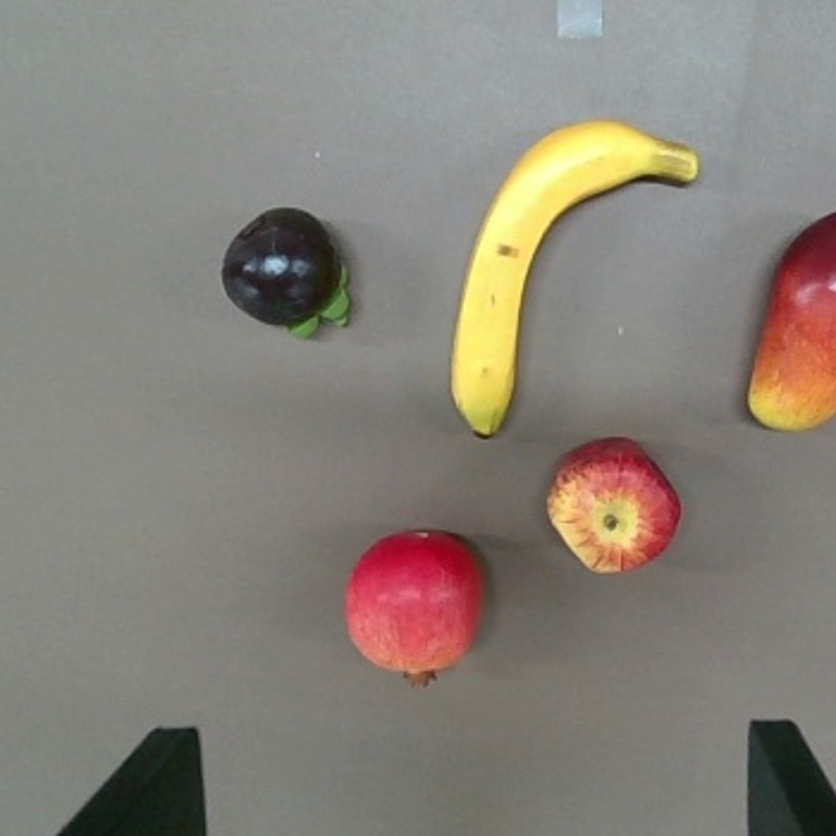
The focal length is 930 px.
Input: Suppose a tracker confused the two and placed the apple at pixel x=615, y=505 at the plain red round fruit at pixel x=419, y=586's location. In the image, is its error toward the left or right?
Output: left
Input: Is the dark purple fruit at pixel x=285, y=275's pixel column index in the image lower than the apple's?
Output: yes
Input: If the gripper pulled the dark purple fruit at pixel x=285, y=275 sideways toward itself, which way would the dark purple fruit at pixel x=285, y=275 slide, left or right, from the camera's view?
Output: right
Input: Reading the camera's view from left to right, is the gripper reached after the plain red round fruit at pixel x=419, y=586?
Output: yes
Input: After rotating the image 180 degrees, would the dark purple fruit at pixel x=285, y=275 be shown lower than the apple?
Output: yes
